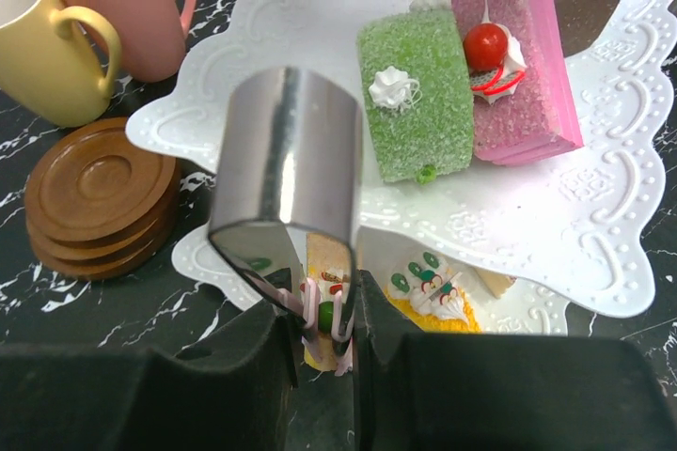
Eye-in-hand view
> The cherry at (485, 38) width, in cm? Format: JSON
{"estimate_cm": 1.2}
